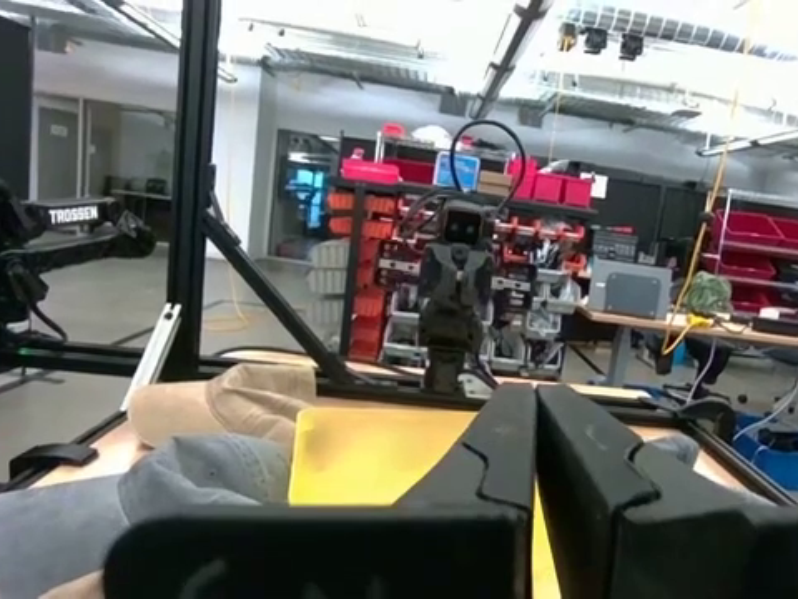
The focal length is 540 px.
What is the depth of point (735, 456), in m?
0.644
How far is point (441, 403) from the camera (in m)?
0.726
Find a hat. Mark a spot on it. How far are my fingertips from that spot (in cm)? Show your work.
Where the fingertips would meet: at (532, 393), depth ≈ 10.9 cm
Hat: at (250, 401), depth ≈ 55.7 cm
Ahead = object depth - fingertip depth = 55.7 - 10.9 = 44.8 cm
Right of the fingertips ≈ -24.8 cm
Down from the fingertips ≈ 8.5 cm
Total distance = √(ahead² + right² + down²) = √(44.8² + (-24.8)² + 8.5²) = 51.9 cm
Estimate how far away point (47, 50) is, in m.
4.159
